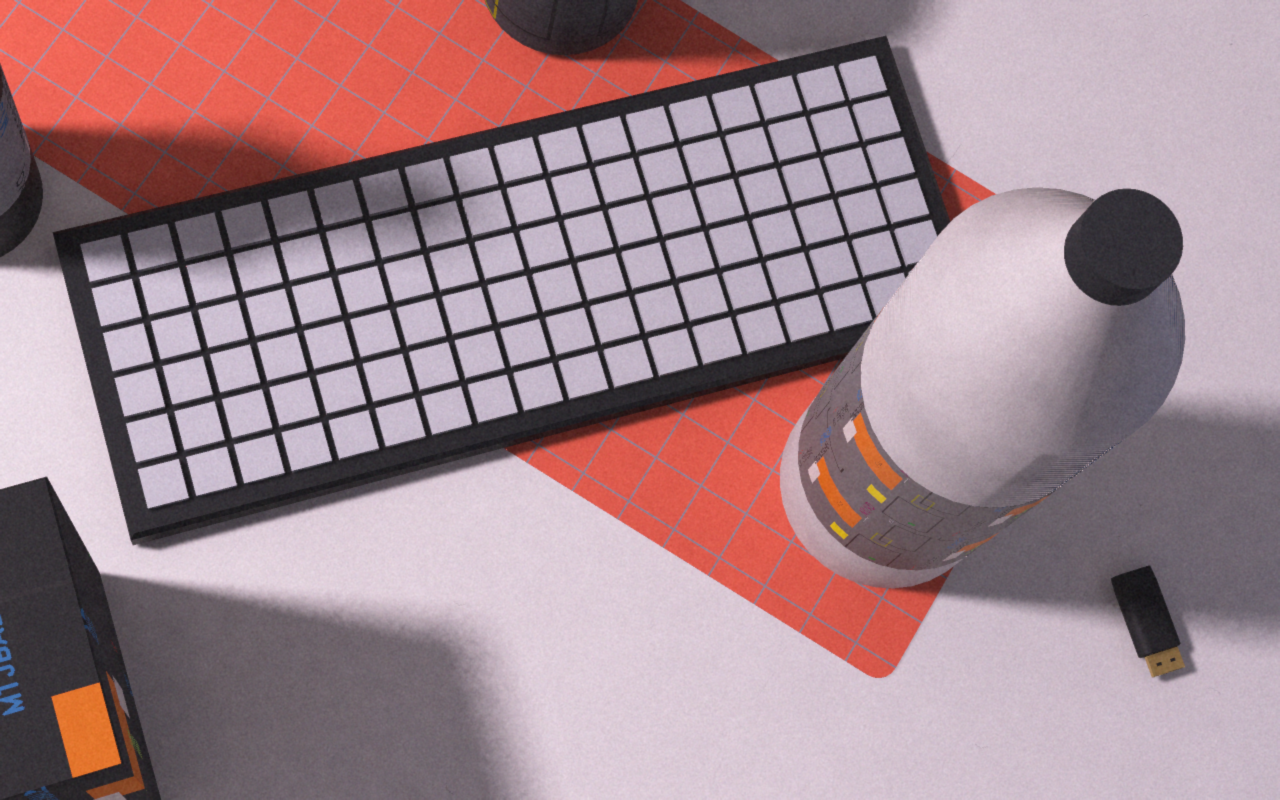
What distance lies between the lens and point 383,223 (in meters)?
0.935

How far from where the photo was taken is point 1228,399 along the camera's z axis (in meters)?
0.979

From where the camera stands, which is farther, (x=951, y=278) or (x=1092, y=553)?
(x=1092, y=553)

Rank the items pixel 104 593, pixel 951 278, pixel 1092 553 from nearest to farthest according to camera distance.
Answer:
pixel 951 278 → pixel 104 593 → pixel 1092 553

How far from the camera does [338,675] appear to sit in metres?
0.904

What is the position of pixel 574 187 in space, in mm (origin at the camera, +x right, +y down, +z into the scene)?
(-27, -87, 949)

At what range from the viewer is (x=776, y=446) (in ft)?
3.114

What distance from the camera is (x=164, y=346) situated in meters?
0.911

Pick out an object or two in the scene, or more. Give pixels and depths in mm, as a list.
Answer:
- bottle (988, 381): 704 mm
- plug (1148, 620): 939 mm

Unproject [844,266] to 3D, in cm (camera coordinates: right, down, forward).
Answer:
(8.4, -5.5, 95.5)

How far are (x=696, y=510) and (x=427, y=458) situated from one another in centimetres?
11.1

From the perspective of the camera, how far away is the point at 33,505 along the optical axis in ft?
2.422

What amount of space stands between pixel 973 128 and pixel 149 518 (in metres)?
0.385

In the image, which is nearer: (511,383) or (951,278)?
(951,278)

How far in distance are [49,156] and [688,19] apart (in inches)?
10.80

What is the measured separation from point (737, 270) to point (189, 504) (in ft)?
0.787

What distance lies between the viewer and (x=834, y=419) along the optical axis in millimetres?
839

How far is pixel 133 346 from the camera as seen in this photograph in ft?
2.983
